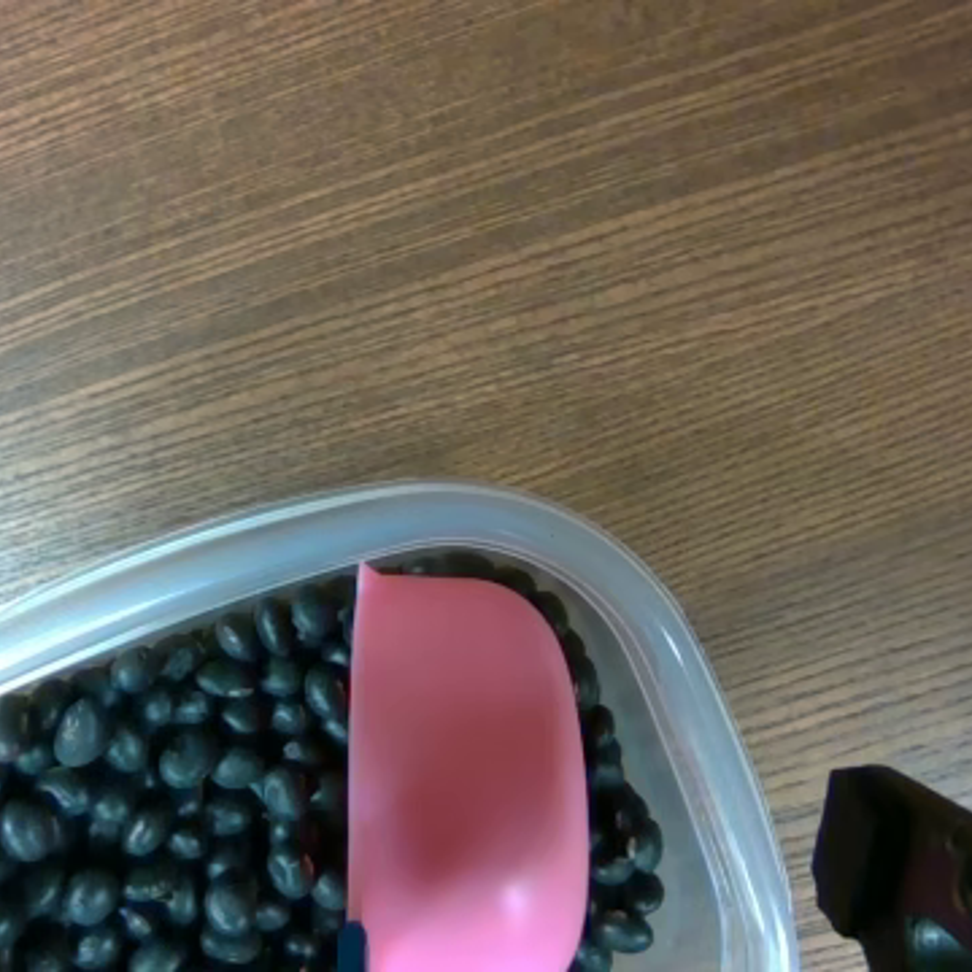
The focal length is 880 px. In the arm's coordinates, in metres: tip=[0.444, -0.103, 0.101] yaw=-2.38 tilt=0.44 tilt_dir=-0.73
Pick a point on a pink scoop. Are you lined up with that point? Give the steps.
Pink scoop: pixel (468, 865)
Spot straight below the gripper: (429, 719)
Error right in the picture ≈ 0.006 m
Error up in the picture ≈ -0.020 m
Picture right, in the arm's axes = (cos(yaw), sin(yaw)) = (cos(-2.38), sin(-2.38)) = (-0.724, -0.690)
Picture up, in the arm's axes = (-sin(yaw), cos(yaw)) = (0.690, -0.724)
Move = error right × picture right + error up × picture up = 0.006 × (-0.724, -0.690) + (-0.020) × (0.690, -0.724) = (-0.018, 0.010) m
Target = tip + move = (0.444, -0.103) + (-0.018, 0.010) = (0.426, -0.093) m
Distance to move = √((-0.018)² + 0.010²) = 0.021 m
Lined up (within 0.02 m)? 0.021 ≥ 0.02, so no
